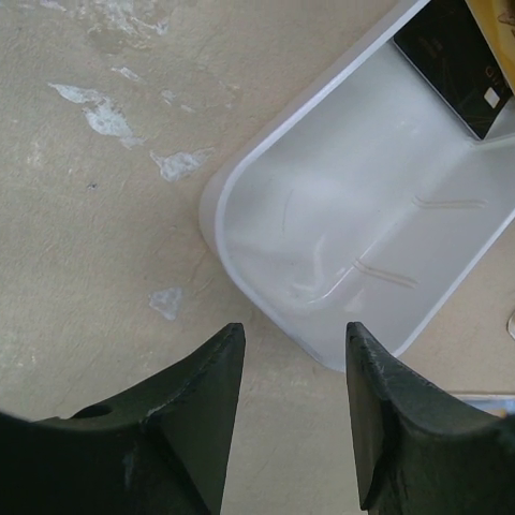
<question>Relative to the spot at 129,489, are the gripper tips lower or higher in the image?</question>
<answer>The gripper tips are higher in the image.</answer>
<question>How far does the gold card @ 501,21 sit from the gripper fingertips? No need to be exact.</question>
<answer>roughly 22 centimetres</answer>
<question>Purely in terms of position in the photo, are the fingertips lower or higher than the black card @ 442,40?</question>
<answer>In the photo, the fingertips appear lower than the black card @ 442,40.</answer>
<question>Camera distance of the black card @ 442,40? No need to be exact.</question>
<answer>Close to 24 centimetres.</answer>
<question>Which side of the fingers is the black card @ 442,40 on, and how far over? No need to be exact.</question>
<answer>Best guess: 8 centimetres to the right.</answer>
